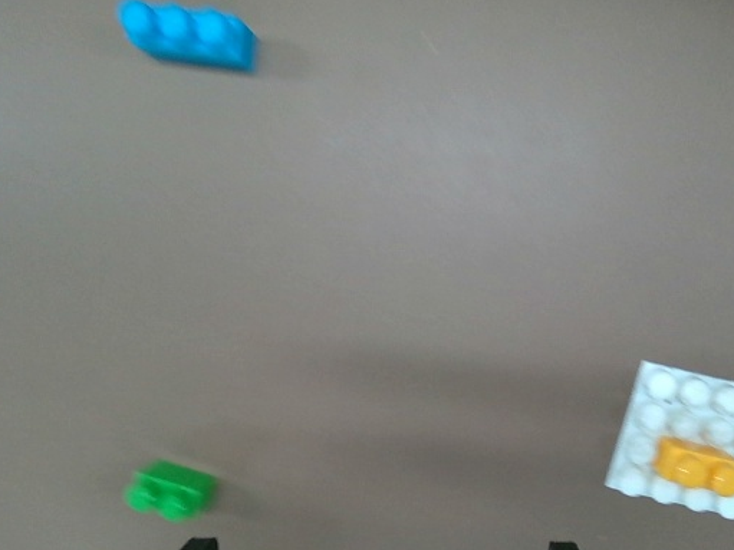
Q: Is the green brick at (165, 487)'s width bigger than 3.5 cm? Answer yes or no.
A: yes
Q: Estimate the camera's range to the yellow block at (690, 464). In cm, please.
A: It's roughly 48.0 cm from the lens.
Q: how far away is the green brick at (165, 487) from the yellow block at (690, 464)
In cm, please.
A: 48.2 cm
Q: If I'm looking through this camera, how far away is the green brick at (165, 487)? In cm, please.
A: About 53.1 cm.
